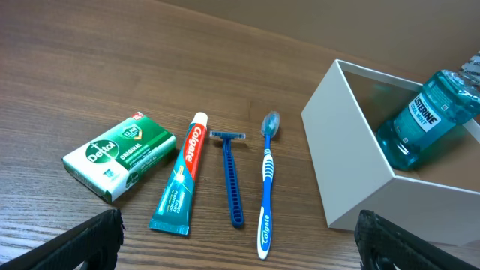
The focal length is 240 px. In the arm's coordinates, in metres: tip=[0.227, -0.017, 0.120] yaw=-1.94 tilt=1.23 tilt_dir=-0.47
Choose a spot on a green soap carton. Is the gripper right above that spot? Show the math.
Green soap carton: at (107, 164)
Spot straight below the gripper: below the image
Offset right in the image: about -0.090 m
Offset up in the image: about 0.086 m
Image right, in the arm's axes = (cos(yaw), sin(yaw)) = (cos(-1.94), sin(-1.94)) = (-0.361, -0.933)
Image up, in the arm's axes = (-sin(yaw), cos(yaw)) = (0.933, -0.361)
Move = offset right * image right + offset up * image up = -0.090 * (-0.361, -0.933) + 0.086 * (0.933, -0.361) = (0.113, 0.053) m
Target = tip + move = (0.227, -0.017) + (0.113, 0.053) = (0.340, 0.036) m
Distance to move = sqrt(0.113^2 + 0.053^2) = 0.125 m
Lined up (within 0.02 m)? 0.125 >= 0.02, so no
